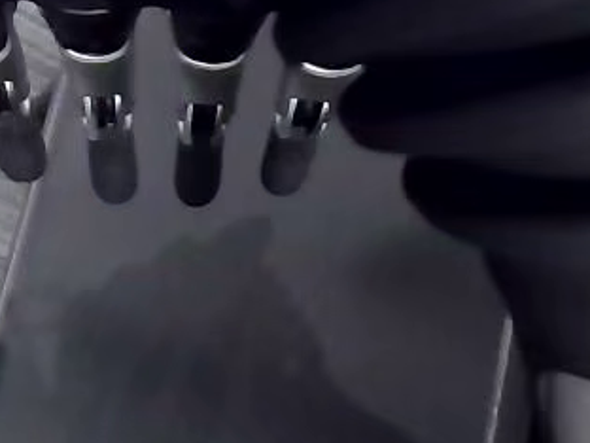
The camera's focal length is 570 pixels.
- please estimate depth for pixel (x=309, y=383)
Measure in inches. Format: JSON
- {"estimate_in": 5.5}
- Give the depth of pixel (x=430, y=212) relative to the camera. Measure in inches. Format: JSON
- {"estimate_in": 3.0}
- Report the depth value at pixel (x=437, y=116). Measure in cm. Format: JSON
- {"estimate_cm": 6.4}
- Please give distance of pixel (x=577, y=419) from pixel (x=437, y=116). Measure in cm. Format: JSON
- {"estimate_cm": 4.3}
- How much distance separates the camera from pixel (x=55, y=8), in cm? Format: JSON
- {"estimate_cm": 7.7}
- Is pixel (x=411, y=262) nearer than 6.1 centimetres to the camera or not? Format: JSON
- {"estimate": false}
